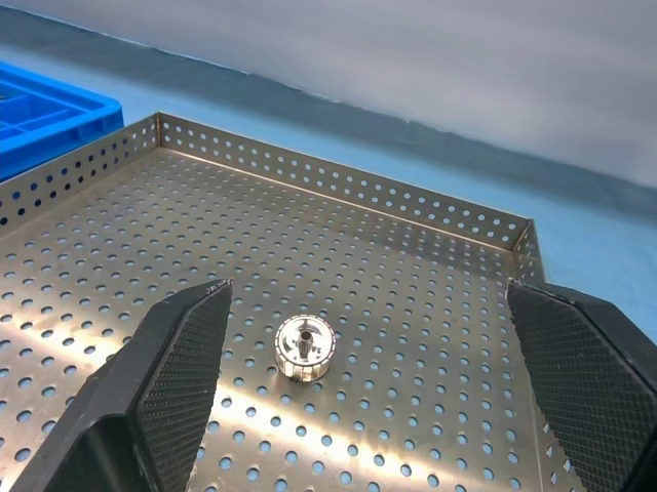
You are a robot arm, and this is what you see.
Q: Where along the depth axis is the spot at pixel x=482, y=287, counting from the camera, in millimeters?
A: ~362 mm.
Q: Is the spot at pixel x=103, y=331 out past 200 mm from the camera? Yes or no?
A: Yes.
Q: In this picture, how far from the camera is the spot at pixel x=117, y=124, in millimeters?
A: ~384 mm.
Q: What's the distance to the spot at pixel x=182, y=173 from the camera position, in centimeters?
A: ~41.5 cm.
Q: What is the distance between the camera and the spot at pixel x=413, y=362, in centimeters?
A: ~27.9 cm.
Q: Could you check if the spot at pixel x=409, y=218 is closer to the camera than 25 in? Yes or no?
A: Yes.
